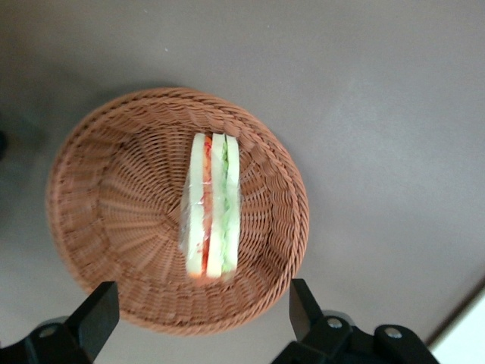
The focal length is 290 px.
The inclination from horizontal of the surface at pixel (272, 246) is 62°.
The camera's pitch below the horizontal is 75°.
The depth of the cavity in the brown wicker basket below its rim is 0.043 m.
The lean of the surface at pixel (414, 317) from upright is 90°.
